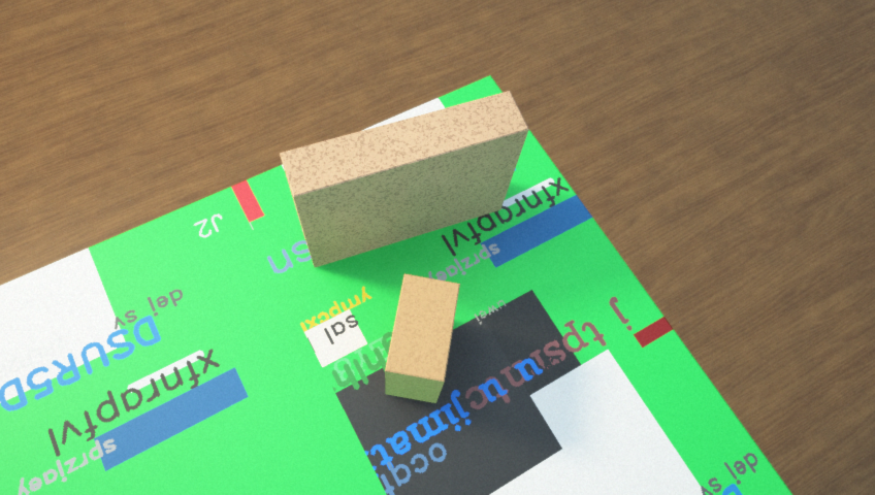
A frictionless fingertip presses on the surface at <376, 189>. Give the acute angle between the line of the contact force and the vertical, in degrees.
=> 90
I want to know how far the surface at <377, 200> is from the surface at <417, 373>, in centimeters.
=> 12.7
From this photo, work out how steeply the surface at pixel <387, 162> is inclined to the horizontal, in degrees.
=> 1
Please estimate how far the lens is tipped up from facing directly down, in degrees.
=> 24
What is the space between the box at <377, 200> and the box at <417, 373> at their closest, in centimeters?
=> 5.7
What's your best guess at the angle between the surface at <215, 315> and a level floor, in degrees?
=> 0
